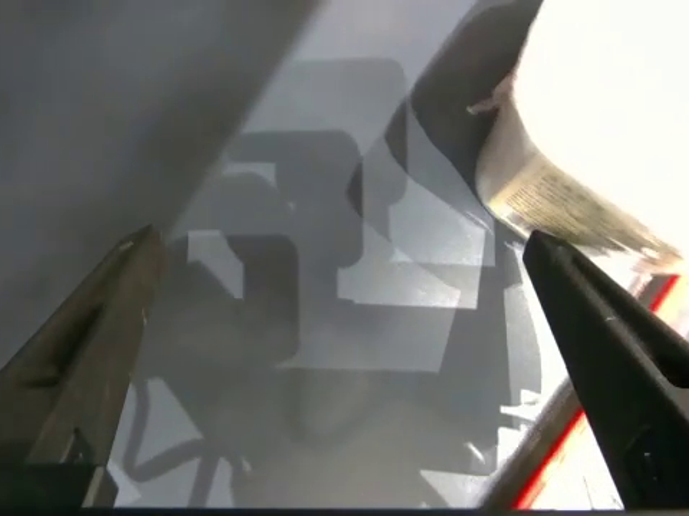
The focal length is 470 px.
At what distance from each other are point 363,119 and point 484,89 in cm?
3.9

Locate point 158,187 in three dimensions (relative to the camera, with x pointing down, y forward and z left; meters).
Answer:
(-0.026, 0.167, 0.068)

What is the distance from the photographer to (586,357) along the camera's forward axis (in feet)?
0.340

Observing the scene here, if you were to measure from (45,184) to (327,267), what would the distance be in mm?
118

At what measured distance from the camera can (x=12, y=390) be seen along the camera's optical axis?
7.1 cm

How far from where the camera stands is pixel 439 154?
15.3 cm

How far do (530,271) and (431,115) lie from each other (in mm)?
60

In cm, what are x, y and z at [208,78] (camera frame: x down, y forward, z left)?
(-6.5, 16.7, 4.9)

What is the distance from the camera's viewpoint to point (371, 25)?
15.7cm

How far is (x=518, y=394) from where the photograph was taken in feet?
0.471

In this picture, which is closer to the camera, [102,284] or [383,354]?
[102,284]

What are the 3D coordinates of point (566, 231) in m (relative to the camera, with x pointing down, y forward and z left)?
(-0.007, 0.120, -0.055)

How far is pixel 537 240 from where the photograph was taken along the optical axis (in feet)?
0.411

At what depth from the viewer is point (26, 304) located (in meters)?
0.173

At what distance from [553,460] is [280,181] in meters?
0.123

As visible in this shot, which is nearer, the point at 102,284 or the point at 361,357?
the point at 102,284

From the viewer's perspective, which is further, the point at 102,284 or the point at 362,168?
the point at 362,168

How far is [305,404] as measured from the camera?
0.498 ft

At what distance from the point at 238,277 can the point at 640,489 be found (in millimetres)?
120

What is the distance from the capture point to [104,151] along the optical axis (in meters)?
0.173

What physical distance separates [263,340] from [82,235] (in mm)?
82
